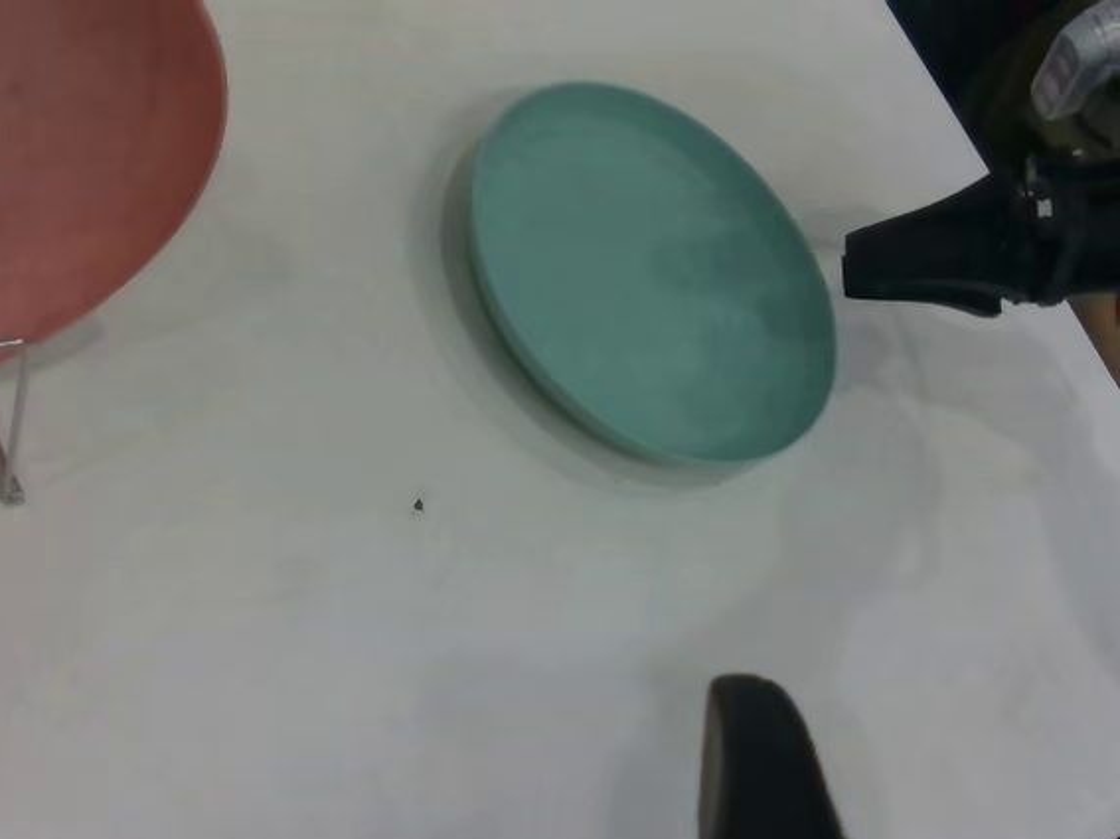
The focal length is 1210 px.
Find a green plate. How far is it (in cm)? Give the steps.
Pixel: (652, 285)
Opposite edges: (518, 106), (775, 448)
Apparent span = sqrt((775 - 518)^2 + (448 - 106)^2) = 428 px
Real span: about 19.0 cm
Depth = focal length * real span / apparent span = 1210 * 19.0 / 428 = 53.7 cm
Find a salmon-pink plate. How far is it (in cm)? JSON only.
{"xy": [60, 123], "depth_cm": 34.8}
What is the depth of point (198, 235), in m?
0.450
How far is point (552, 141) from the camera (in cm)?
55.4
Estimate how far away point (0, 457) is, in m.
0.380
